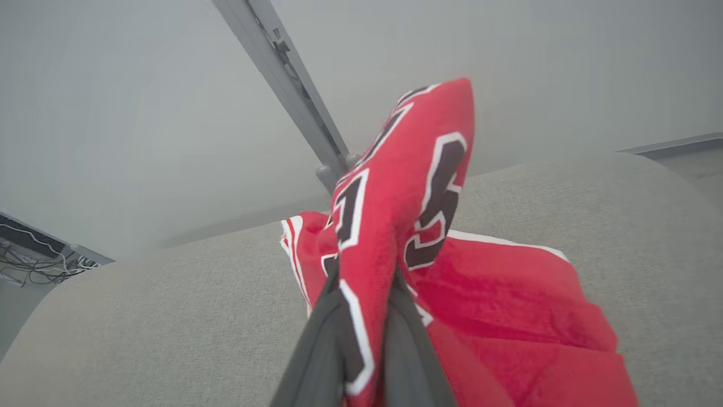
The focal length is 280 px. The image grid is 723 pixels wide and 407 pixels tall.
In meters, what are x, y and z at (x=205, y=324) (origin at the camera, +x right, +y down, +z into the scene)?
(-0.182, 0.145, 0.325)

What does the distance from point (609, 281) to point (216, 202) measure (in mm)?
782

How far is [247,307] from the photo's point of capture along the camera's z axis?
319 mm

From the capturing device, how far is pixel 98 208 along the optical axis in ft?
2.551

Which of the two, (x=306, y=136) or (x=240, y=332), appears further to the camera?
(x=306, y=136)

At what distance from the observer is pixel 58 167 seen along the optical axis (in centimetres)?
64.5

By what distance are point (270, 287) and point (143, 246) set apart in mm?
895

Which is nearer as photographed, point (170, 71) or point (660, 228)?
point (660, 228)

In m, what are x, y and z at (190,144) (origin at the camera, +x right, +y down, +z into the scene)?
(-0.359, -0.120, 0.585)

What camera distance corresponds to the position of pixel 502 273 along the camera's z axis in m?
0.203

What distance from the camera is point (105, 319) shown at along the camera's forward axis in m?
0.404

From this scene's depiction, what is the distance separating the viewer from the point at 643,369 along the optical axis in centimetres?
17.5

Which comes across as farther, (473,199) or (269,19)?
(269,19)

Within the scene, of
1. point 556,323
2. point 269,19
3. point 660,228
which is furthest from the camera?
point 269,19

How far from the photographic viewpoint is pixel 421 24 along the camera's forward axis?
40.6 centimetres

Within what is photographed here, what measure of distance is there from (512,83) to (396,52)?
8.36 inches

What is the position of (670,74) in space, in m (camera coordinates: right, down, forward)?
(0.528, -0.217, 0.443)

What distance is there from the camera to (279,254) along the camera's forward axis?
0.359m

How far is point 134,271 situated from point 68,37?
38.6 centimetres

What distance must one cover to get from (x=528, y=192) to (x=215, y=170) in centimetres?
62.5

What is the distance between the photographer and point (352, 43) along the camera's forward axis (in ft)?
1.413

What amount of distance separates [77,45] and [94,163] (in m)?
0.321

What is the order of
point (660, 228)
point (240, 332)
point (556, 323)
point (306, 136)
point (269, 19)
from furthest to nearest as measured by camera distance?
point (306, 136) → point (269, 19) → point (240, 332) → point (660, 228) → point (556, 323)
